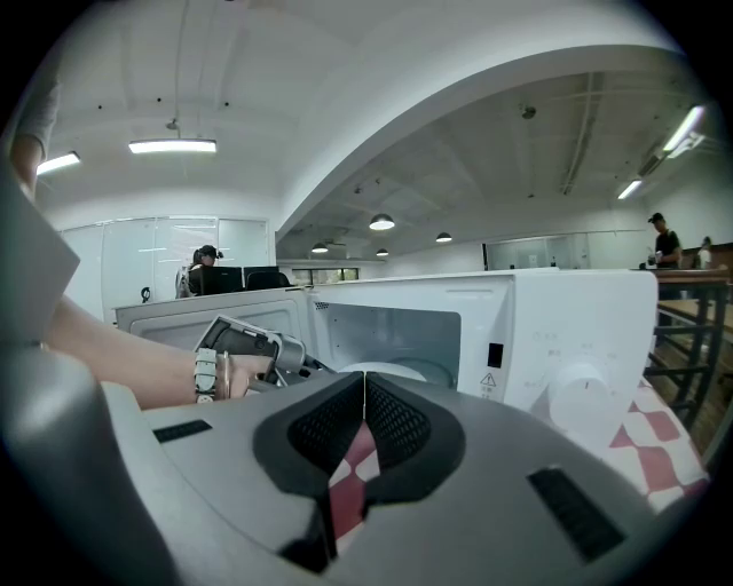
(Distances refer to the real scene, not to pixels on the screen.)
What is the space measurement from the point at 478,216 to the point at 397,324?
596.5 cm

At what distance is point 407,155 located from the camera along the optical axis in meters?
2.750

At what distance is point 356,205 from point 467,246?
3875mm

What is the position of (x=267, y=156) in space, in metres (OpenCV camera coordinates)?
(-1.938, -2.632, 2.558)

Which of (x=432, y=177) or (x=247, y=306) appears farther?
(x=432, y=177)

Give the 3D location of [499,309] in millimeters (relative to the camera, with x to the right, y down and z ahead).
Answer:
(106, 14, 118)

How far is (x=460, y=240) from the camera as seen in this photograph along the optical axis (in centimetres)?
527.2

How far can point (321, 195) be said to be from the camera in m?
1.963

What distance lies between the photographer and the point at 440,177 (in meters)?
3.496

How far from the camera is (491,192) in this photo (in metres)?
3.929

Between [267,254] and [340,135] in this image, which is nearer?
[340,135]

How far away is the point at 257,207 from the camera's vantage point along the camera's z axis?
283.2 cm

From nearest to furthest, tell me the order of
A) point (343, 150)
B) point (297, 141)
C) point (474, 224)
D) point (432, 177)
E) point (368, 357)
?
1. point (368, 357)
2. point (343, 150)
3. point (297, 141)
4. point (432, 177)
5. point (474, 224)

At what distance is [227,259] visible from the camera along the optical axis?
2614 millimetres

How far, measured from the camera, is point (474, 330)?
0.444 feet

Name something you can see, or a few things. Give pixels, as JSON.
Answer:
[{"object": "plate", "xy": [394, 370]}]

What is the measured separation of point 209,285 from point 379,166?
3536 mm

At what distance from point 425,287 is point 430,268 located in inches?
253.01
